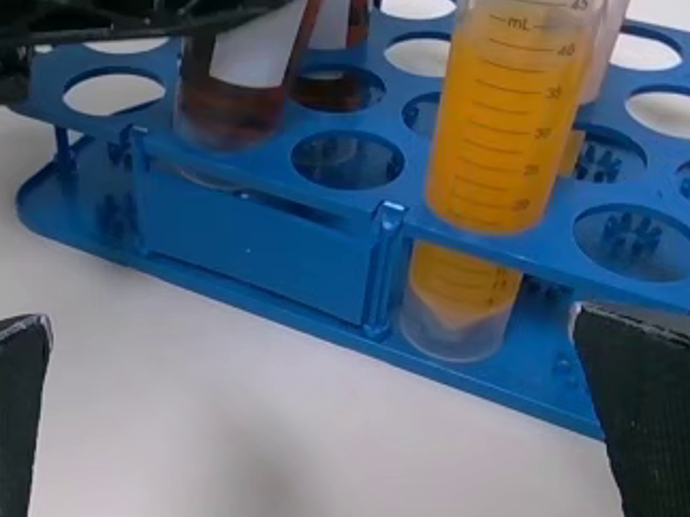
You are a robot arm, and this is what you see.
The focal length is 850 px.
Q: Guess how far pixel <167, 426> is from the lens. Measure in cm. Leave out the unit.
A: 19.9
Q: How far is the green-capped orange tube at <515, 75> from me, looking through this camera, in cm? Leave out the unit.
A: 17.1
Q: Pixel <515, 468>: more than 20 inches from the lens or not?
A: no
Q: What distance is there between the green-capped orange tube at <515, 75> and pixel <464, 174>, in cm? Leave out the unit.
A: 2.5
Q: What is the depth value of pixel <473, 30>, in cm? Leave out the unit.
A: 17.0
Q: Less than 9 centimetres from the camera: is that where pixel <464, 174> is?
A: no
